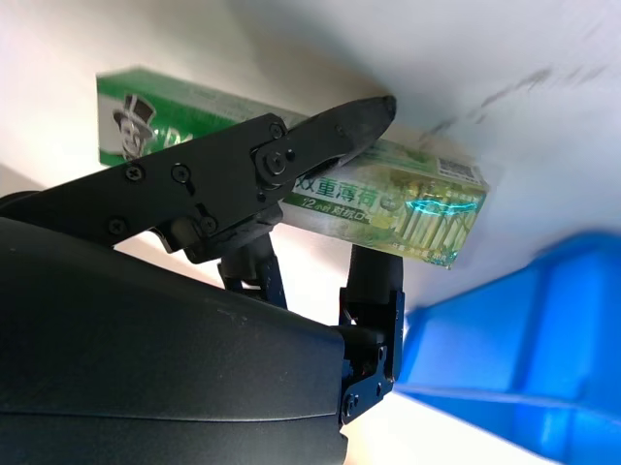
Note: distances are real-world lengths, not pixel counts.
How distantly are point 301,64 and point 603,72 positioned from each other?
0.10 meters

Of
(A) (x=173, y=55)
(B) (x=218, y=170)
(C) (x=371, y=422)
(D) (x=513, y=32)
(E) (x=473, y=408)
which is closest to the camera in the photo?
(B) (x=218, y=170)

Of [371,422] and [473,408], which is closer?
[473,408]

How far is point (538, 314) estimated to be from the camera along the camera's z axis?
0.19 meters

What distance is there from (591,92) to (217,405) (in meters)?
0.14

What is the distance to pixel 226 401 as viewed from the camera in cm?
6.7

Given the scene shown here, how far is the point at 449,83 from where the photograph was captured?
0.14m

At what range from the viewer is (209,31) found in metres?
0.15

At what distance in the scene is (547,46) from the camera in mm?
116

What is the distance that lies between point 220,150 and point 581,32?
109mm

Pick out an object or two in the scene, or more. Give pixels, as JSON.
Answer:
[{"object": "box", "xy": [408, 199]}]

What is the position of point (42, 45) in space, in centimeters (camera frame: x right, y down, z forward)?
(-14.1, -9.6, 19.3)

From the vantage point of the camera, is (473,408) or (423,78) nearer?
(423,78)

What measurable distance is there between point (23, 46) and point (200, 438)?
0.764 ft

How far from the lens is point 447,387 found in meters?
0.23

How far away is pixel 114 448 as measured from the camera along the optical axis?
0.175 feet

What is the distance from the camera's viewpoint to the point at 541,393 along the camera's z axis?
0.16m

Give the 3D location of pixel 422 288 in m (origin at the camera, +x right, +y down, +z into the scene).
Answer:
(0.080, 0.042, 0.294)
